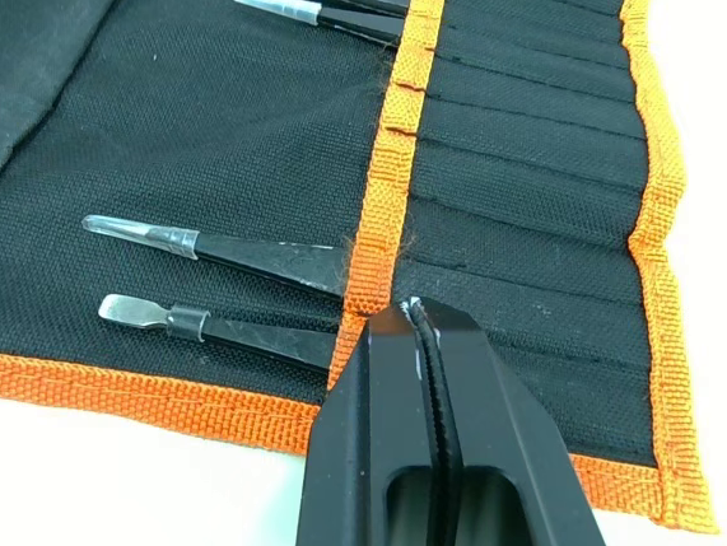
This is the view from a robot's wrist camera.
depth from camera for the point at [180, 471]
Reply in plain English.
About 3.5 inches from the camera.

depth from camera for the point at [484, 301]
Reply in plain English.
About 4.2 inches from the camera.

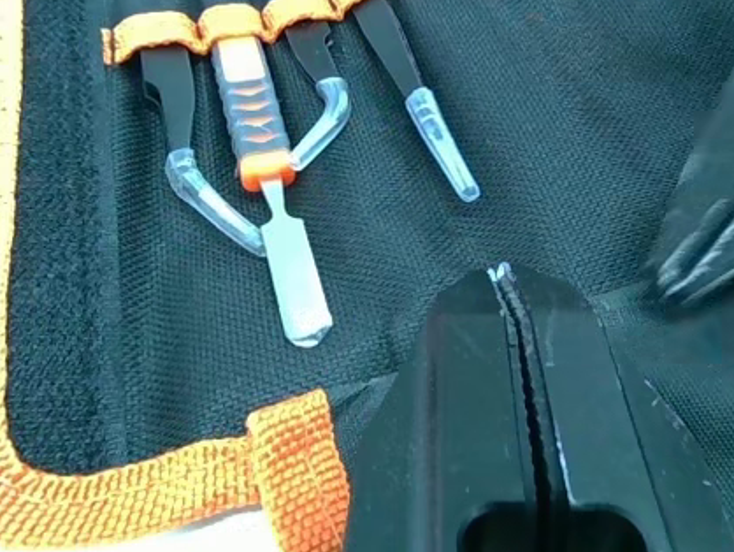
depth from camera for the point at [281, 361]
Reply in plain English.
About 4.1 inches from the camera.

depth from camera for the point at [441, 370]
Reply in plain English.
About 2.9 inches from the camera.

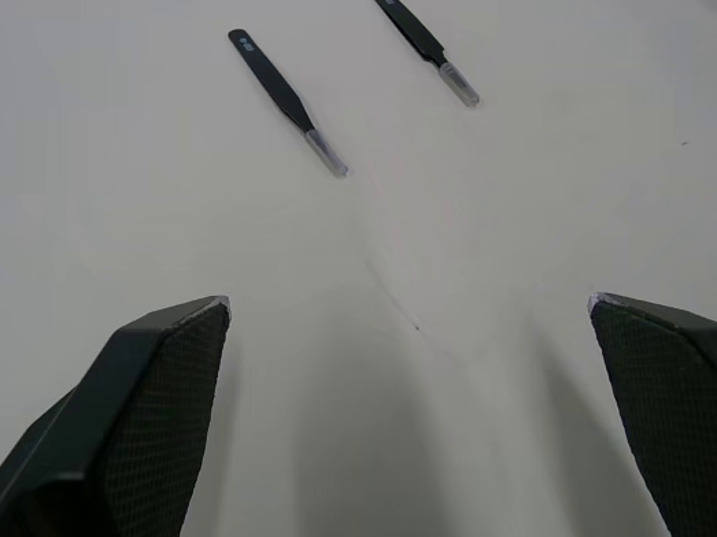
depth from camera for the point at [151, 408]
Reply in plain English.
About 2.7 inches from the camera.

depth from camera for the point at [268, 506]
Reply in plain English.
About 4.3 inches from the camera.

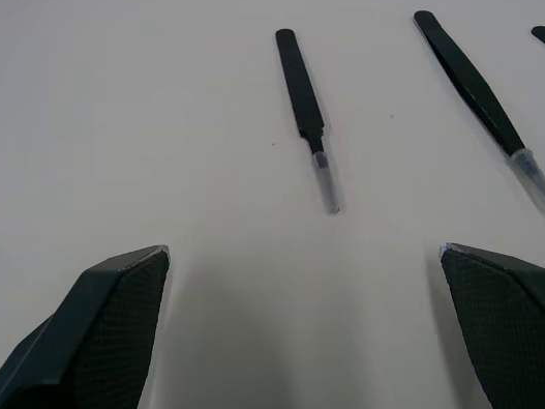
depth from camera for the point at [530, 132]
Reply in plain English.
About 5.2 inches from the camera.

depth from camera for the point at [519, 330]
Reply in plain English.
About 2.7 inches from the camera.

